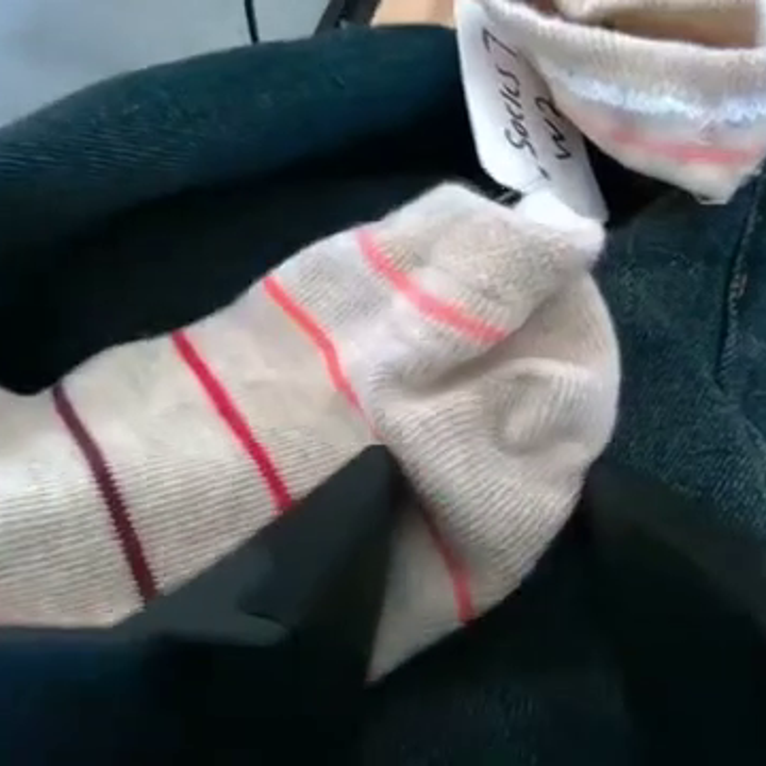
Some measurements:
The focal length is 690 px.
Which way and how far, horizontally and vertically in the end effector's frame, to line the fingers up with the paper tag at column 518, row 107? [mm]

right: 8 / up: 59

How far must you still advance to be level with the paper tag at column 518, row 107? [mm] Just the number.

46

